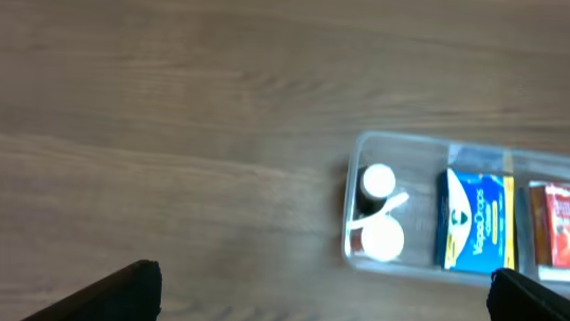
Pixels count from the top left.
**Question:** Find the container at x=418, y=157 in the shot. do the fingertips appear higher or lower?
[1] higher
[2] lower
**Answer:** 2

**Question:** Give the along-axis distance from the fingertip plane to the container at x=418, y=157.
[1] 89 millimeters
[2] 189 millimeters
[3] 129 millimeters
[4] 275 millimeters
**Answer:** 4

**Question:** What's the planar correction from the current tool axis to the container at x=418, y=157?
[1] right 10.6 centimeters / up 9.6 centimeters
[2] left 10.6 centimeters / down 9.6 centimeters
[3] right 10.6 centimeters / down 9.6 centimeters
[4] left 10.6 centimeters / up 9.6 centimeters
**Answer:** 3

